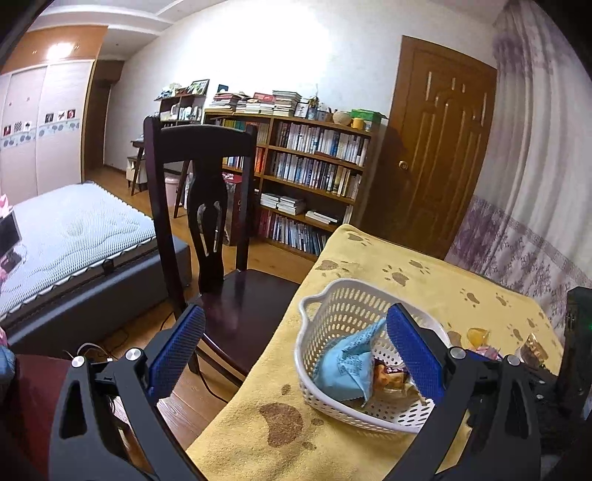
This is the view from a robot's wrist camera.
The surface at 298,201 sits 1.87 metres from the camera.
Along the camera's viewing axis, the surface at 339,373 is 0.15 metres out.
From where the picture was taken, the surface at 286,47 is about 1.57 metres away.
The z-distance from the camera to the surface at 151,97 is 2.47 metres.
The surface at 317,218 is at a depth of 1.84 metres.
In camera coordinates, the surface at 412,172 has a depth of 1.55 metres.
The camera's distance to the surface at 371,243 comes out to 0.53 metres.
